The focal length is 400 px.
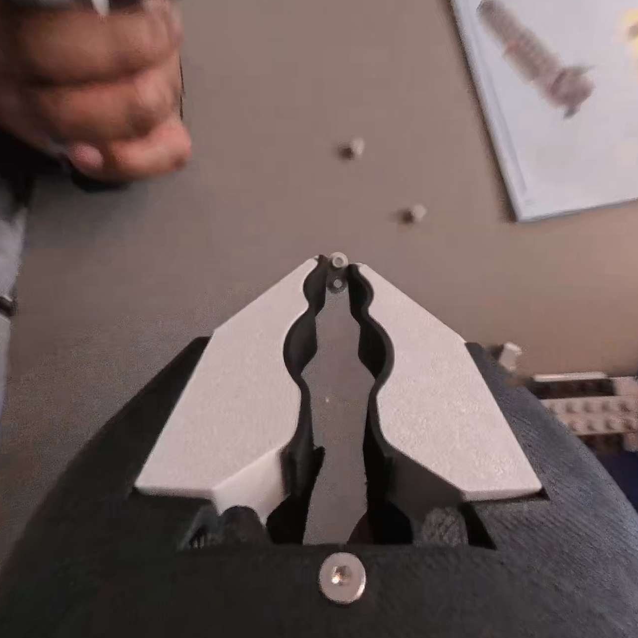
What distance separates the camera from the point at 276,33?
232 mm

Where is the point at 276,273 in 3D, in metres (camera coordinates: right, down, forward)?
(-0.021, -0.024, 0.210)

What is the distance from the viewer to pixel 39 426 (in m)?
0.20

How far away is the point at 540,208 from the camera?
20.4cm

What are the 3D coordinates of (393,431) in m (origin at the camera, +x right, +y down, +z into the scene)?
(0.014, 0.021, 0.074)

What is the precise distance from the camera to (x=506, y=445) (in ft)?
0.23

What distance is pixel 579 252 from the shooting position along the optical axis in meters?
0.20

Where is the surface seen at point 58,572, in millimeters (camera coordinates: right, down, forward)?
(-35, 34, 58)

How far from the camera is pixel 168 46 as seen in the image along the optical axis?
152mm

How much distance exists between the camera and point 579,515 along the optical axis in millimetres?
61

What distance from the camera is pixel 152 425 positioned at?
0.253 ft

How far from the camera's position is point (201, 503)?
6.5 cm
